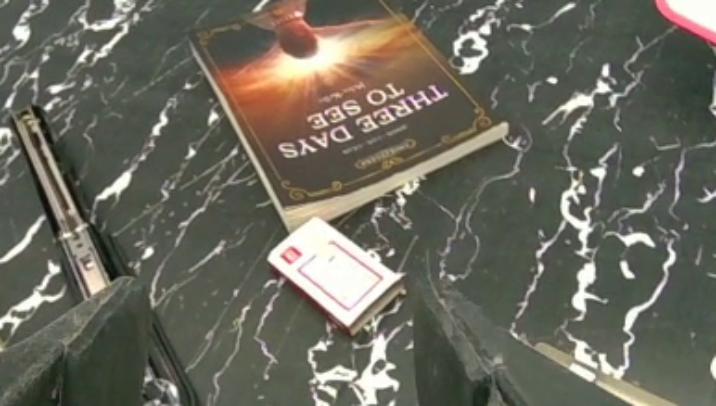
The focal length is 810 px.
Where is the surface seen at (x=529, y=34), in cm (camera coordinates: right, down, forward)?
(11.4, -11.3, 54.5)

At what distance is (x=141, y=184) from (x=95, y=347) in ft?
1.40

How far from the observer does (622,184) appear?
0.45 m

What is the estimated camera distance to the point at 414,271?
43.7 centimetres

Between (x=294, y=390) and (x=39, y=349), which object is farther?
(x=294, y=390)

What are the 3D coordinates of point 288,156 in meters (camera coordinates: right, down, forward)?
(-0.043, -0.028, 0.487)

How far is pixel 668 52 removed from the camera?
0.51 meters

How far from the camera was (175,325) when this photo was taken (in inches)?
17.47

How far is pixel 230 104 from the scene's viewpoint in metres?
0.53

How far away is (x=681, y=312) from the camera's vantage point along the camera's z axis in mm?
392

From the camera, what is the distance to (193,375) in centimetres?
42.0

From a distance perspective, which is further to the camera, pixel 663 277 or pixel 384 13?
pixel 384 13

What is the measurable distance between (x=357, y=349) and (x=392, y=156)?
4.93 inches

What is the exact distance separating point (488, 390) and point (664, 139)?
0.41 metres

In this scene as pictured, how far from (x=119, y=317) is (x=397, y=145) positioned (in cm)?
37.1

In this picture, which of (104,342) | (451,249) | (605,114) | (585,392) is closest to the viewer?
(585,392)

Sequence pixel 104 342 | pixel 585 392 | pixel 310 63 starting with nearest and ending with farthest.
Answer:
pixel 585 392 → pixel 104 342 → pixel 310 63

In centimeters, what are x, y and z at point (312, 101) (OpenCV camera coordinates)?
(-3.0, -6.7, 52.5)

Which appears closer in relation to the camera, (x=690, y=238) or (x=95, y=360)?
(x=95, y=360)

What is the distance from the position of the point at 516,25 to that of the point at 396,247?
201 millimetres

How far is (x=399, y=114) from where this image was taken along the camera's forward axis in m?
0.50

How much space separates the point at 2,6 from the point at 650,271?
0.59 m

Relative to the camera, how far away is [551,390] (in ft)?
0.30
